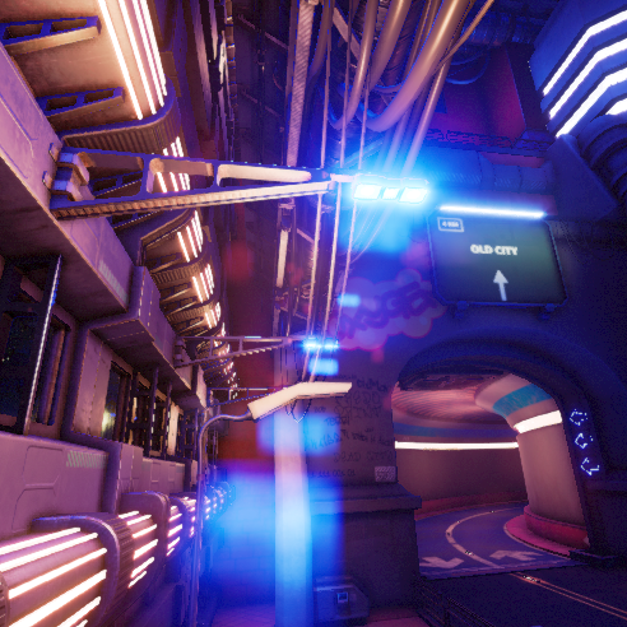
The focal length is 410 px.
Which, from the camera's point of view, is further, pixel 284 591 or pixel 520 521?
pixel 520 521

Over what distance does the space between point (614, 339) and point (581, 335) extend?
6.75 feet

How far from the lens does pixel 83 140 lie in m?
4.53

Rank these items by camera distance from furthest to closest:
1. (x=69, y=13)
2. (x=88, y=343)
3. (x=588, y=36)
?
(x=588, y=36)
(x=88, y=343)
(x=69, y=13)

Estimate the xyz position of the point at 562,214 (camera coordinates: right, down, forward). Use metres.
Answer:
(16.91, -6.64, 26.83)

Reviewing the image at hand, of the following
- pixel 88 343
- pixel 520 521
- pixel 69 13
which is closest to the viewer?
pixel 69 13

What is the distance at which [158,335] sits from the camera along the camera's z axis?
682 cm

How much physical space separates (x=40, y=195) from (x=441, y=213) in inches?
865

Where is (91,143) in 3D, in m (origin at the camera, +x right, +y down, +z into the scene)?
(-2.35, -1.81, 4.59)

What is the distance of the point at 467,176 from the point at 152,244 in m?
25.4

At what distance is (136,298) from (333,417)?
14240mm

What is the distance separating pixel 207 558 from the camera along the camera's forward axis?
12.9 meters

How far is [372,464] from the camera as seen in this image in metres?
17.8

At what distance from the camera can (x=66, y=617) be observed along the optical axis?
2.49m

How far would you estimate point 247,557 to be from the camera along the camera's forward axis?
17681 mm

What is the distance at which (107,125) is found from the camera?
454 centimetres

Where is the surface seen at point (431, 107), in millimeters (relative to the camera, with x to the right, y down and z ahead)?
(1380, -2371, 4734)

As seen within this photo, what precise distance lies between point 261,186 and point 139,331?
9.93ft

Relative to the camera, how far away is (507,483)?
5946cm

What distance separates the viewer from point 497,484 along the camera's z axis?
58.8 m

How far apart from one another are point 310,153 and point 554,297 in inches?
730

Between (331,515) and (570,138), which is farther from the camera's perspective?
(570,138)

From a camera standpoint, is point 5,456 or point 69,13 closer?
point 5,456
